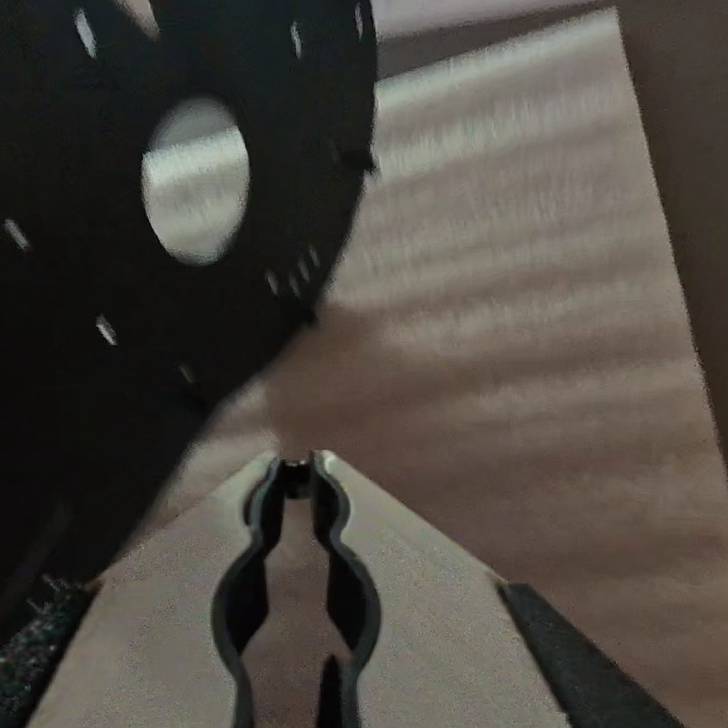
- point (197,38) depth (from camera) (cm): 18.9
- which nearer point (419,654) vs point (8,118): point (419,654)
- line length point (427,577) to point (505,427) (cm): 14.3
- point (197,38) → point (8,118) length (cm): 5.5
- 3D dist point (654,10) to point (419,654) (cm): 29.9
